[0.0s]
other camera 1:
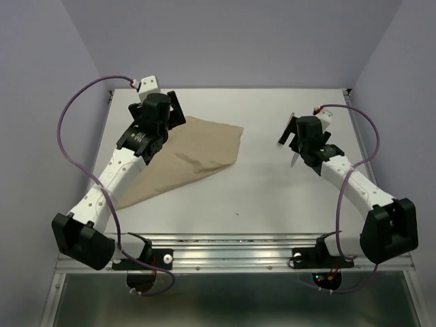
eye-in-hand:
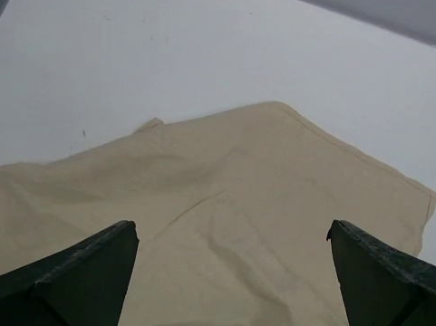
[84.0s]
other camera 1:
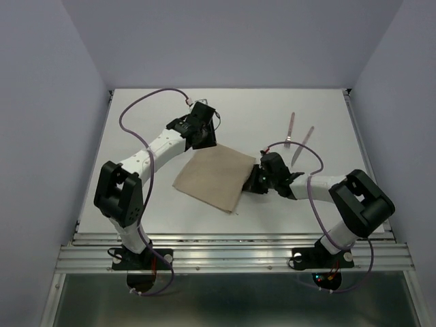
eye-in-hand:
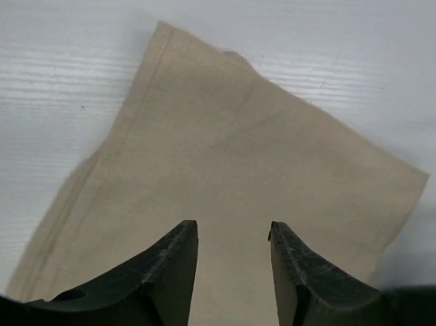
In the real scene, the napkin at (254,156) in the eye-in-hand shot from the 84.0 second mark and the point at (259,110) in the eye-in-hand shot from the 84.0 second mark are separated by 3 cm, point to point.
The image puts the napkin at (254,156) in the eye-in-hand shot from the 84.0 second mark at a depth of 27 cm.
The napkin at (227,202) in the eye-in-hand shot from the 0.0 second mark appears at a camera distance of 43 cm.
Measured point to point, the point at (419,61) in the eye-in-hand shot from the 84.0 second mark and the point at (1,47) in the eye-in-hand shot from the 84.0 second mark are 30 cm apart.
